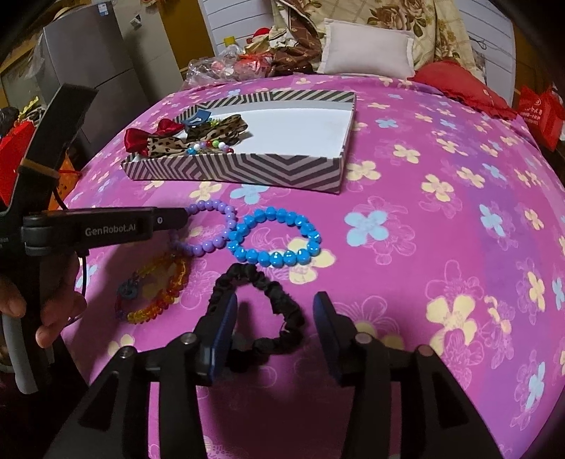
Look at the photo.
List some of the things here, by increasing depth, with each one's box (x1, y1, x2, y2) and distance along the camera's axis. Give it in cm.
1. black scrunchie: [207, 263, 305, 372]; 11.2 cm
2. blue bead bracelet: [227, 207, 322, 268]; 14.5 cm
3. colorful bead bracelet: [115, 253, 190, 324]; 15.9 cm
4. purple bead bracelet: [170, 199, 238, 257]; 16.6 cm
5. striped box lid: [121, 90, 355, 193]; 17.1 cm
6. red hair bow: [124, 118, 184, 156]; 25.0 cm
7. colorful bead bracelet: [186, 140, 234, 155]; 25.8 cm
8. leopard print bow: [200, 114, 248, 144]; 26.8 cm
9. red plastic bag: [234, 53, 272, 81]; 71.9 cm

